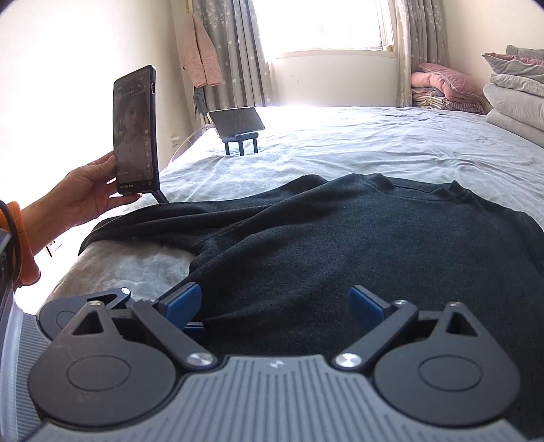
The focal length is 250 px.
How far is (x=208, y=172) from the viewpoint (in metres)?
0.480

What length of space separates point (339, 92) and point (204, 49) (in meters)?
1.266

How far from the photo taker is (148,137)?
0.249m

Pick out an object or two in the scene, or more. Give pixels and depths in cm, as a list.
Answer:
- pale grey bed sheet (357, 136): 64.8 cm
- pink garment (202, 54): 164.3 cm
- dark charcoal sweater (357, 245): 24.3 cm

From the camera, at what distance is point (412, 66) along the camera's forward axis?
1756 mm

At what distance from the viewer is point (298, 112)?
1.165m

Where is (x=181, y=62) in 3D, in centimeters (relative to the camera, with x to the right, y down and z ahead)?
(-84.4, -147.7, 182.0)

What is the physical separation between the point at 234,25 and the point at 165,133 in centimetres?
112.4

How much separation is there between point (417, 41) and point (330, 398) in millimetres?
2738

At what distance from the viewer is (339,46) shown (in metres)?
1.935

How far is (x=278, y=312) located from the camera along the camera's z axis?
0.601ft

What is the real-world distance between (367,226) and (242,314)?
16.5 centimetres

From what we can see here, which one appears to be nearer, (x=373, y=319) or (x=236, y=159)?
(x=373, y=319)

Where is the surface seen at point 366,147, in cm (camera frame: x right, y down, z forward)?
(21.6, -18.4, 54.7)

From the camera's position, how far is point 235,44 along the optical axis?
1.736m

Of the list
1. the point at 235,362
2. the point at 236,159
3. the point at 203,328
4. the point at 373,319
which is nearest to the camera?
the point at 235,362

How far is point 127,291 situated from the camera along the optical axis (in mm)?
162

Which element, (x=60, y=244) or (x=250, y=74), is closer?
(x=60, y=244)
